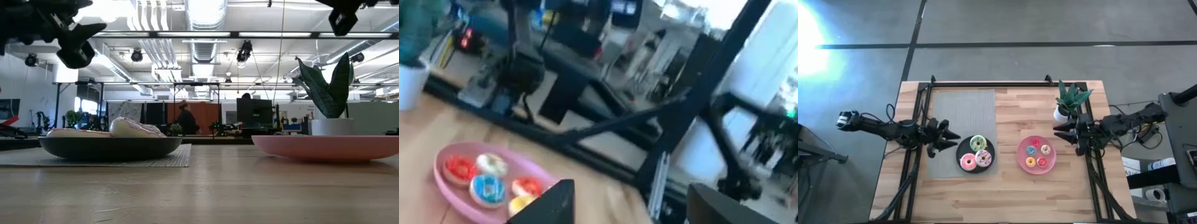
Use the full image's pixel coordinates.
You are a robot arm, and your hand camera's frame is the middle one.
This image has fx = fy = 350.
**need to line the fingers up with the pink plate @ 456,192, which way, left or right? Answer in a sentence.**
For alignment with the pink plate @ 456,192, the direction of travel is left.

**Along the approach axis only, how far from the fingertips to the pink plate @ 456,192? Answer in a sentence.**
The forward distance from the fingertips along the gripper's pointing direction to the pink plate @ 456,192 is 11.4 in.

